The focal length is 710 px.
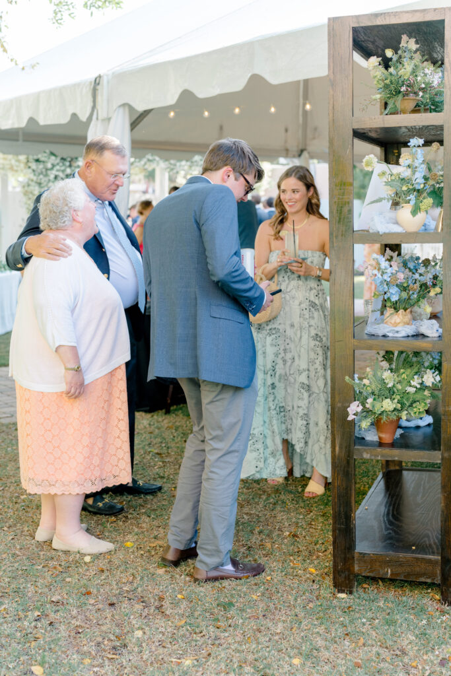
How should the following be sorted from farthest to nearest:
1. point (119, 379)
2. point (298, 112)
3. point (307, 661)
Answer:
point (298, 112) → point (119, 379) → point (307, 661)

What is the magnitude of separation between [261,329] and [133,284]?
33.6 inches

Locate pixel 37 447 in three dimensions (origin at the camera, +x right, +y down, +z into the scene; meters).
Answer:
(-0.84, 0.49, 3.17)

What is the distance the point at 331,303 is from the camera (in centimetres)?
272

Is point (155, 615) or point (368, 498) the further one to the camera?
point (368, 498)

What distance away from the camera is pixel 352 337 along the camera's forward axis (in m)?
2.70

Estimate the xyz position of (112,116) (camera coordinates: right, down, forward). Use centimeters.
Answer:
(-85, -167, 535)

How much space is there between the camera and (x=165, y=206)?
9.12 ft

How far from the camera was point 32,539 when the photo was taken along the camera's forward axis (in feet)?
11.4

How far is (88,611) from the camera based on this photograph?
9.00ft

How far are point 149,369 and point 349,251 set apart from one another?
951 millimetres

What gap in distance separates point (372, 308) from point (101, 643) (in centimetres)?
166

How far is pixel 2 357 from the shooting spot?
896 cm

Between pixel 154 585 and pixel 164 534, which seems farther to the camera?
pixel 164 534

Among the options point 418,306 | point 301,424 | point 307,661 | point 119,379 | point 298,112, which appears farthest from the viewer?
point 298,112

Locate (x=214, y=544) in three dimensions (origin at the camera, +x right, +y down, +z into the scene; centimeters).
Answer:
(-5, 85, 291)

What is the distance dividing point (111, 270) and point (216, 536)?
1.45m

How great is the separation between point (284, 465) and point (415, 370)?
1.61 meters

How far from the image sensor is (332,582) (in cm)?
290

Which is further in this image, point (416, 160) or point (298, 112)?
point (298, 112)

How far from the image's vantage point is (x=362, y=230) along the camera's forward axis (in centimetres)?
274

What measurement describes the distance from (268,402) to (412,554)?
5.20 feet

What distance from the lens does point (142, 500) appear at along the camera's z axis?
3994 millimetres
